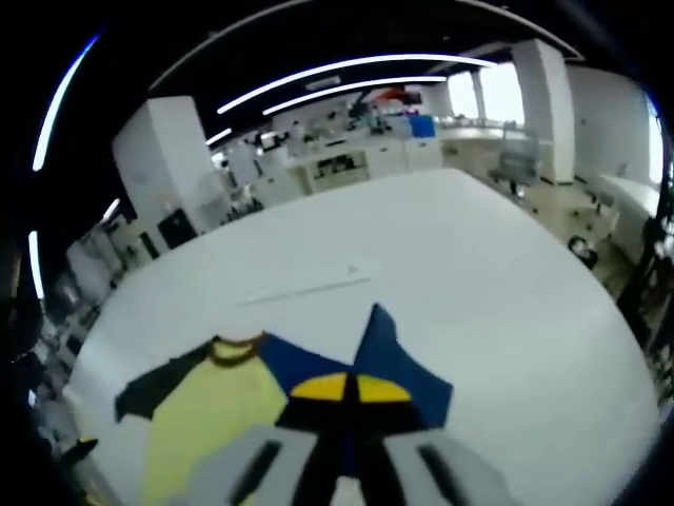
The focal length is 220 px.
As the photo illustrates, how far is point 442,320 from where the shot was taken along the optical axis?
11.55 inches

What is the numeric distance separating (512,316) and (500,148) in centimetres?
260.5

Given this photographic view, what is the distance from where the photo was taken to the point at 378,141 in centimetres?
214.5

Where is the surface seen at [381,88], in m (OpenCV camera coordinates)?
(1.035, -5.396, 4.726)

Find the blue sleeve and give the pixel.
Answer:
(395,364)

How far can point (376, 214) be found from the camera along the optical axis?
609mm

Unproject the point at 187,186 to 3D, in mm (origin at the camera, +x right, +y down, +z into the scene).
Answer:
(-1889, -1041, 2000)

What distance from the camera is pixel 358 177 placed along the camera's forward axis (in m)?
3.862

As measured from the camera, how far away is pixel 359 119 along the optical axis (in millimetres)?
4679

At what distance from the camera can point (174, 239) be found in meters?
1.975

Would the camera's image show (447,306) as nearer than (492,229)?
Yes

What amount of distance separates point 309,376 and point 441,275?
272 mm

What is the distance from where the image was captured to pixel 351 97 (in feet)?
16.093

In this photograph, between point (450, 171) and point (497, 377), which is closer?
point (497, 377)

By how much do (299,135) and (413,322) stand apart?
245.97 inches

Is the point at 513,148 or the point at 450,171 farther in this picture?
the point at 513,148

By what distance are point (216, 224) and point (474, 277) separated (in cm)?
295.2

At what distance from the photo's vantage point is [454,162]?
2.284 m
